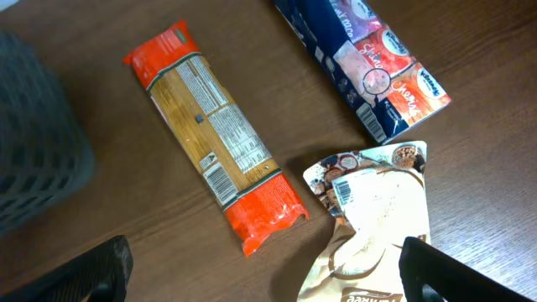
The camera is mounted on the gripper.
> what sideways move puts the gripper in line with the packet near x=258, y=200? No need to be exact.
Left 1 centimeter
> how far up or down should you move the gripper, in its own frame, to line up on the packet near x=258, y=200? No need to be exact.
Down 10 centimeters
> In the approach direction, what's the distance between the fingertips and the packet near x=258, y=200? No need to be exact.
About 18 centimeters
